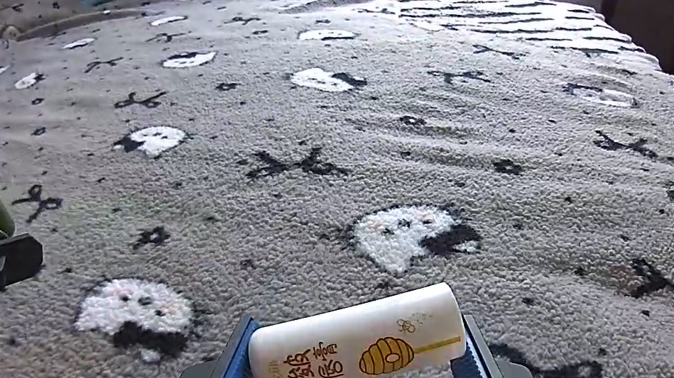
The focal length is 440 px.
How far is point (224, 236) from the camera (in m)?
0.338
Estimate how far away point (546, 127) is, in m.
0.472
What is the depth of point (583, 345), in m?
0.253
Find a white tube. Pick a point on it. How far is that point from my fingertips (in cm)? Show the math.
Where the fingertips would meet: at (355, 340), depth ≈ 12.9 cm
White tube: at (359, 344), depth ≈ 9.7 cm
Ahead = object depth - fingertip depth = 9.7 - 12.9 = -3.2 cm
Right of the fingertips ≈ 0.1 cm
Down from the fingertips ≈ -0.8 cm
Distance = √(ahead² + right² + down²) = √((-3.2)² + 0.1² + (-0.8)²) = 3.3 cm
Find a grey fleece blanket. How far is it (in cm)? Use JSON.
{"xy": [216, 152], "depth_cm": 43.0}
